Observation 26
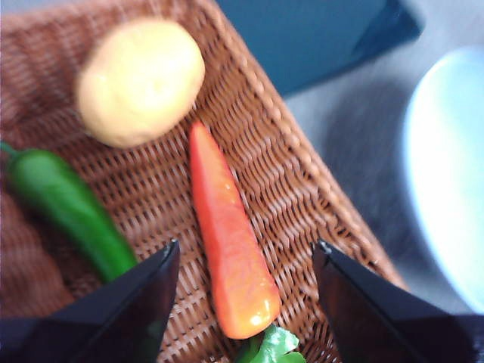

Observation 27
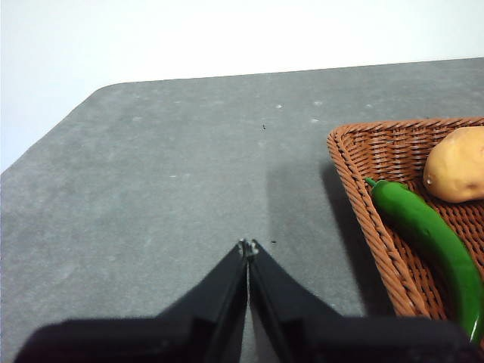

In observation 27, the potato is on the right.
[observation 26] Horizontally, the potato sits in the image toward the left.
